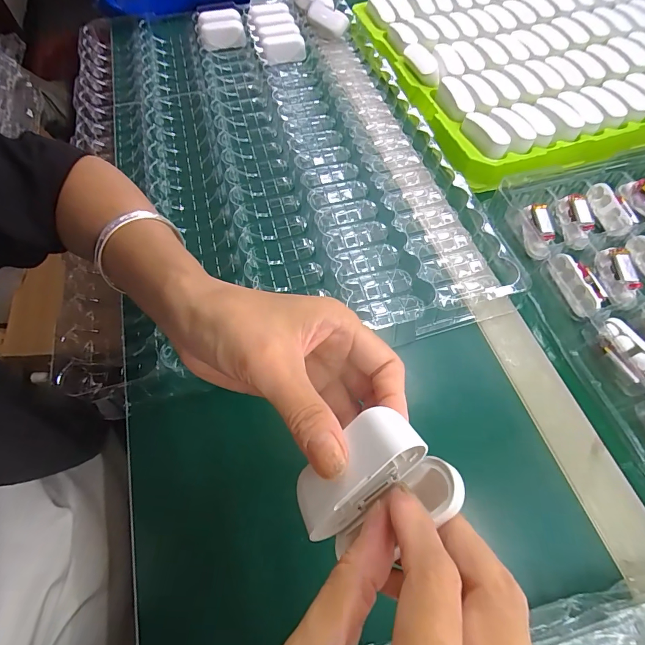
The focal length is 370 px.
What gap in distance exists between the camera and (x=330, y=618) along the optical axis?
0.426ft

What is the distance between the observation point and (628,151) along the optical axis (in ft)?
1.274

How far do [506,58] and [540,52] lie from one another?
0.157 ft

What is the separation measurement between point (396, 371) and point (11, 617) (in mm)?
303

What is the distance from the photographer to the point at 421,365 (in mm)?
319

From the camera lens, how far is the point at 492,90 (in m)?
0.433

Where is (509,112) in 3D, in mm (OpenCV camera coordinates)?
(210, -236, 417)

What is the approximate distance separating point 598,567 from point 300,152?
0.456 m

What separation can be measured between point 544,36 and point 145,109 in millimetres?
523

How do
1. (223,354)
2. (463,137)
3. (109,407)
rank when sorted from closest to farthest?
(223,354), (109,407), (463,137)

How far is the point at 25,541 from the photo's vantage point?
0.271 m

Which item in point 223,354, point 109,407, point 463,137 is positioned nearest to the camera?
point 223,354

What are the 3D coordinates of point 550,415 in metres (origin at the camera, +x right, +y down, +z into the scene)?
(0.180, 0.074, 0.296)

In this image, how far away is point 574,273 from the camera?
0.334 metres

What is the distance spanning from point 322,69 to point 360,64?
0.178ft

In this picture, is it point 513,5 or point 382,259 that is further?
point 513,5

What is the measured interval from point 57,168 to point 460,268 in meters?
0.335

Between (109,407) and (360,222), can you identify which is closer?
(109,407)

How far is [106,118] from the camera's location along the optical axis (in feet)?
1.499

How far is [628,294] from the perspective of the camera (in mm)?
324

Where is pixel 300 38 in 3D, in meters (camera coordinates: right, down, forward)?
(-0.031, -0.391, 0.509)

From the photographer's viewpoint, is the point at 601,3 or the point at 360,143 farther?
the point at 601,3

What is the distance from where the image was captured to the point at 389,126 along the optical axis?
453 mm
